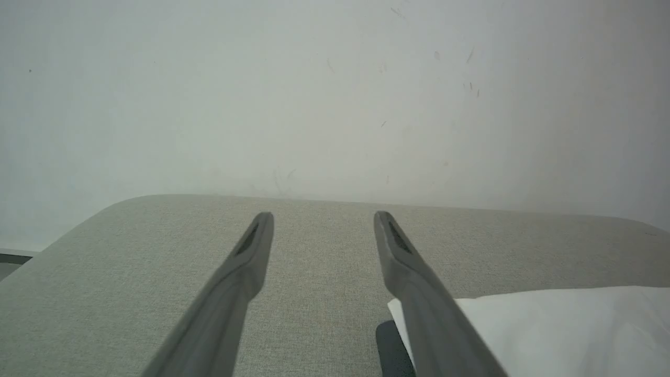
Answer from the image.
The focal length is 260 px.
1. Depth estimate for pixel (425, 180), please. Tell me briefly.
59.4 cm from the camera.
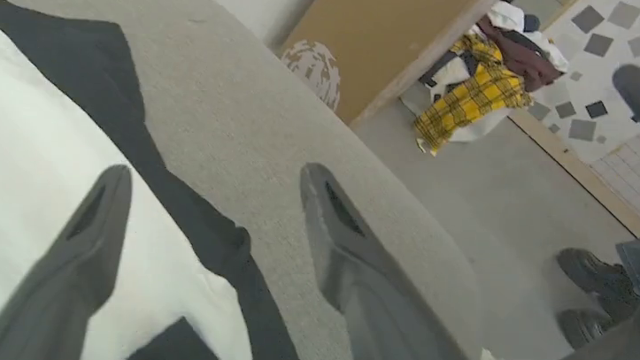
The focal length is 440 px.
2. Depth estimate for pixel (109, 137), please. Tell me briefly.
25.3 cm from the camera.
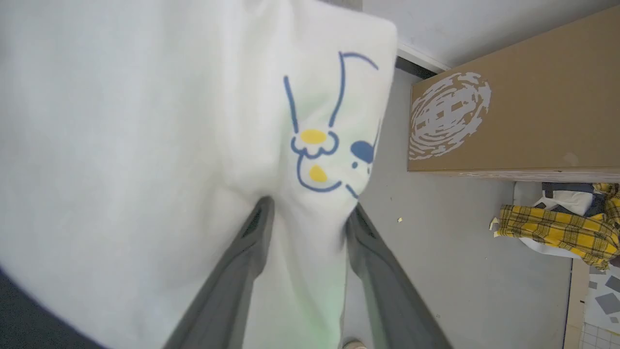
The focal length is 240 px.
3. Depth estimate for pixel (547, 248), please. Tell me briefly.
75.7 cm from the camera.
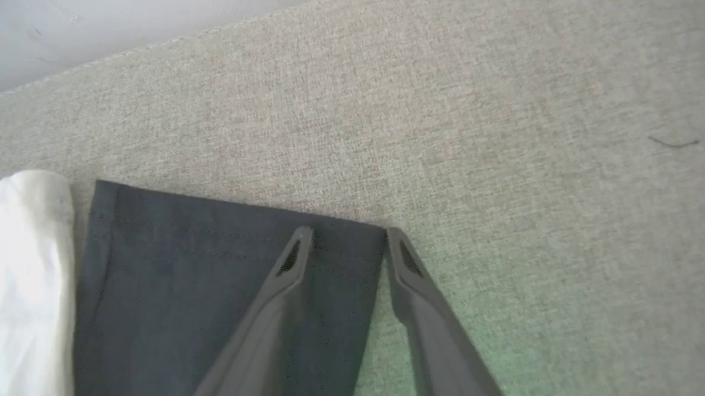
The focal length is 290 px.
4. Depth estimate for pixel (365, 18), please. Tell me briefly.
14.2 cm from the camera.
